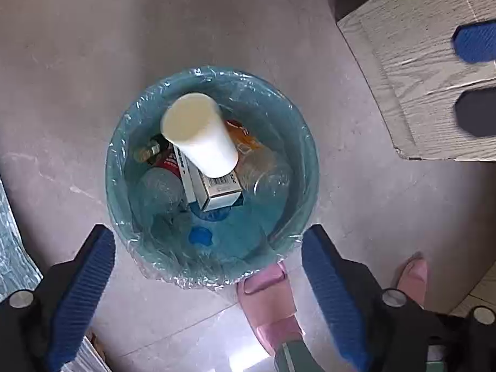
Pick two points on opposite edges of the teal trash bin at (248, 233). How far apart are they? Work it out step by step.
Real span ≈ 25.2 cm
Opposite edges: (163, 80), (257, 270)
Span in the image = √((257 − 163)² + (270 − 80)²) = 212 px
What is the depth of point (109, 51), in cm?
60.1
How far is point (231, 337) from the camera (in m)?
0.70
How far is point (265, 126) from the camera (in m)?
0.45
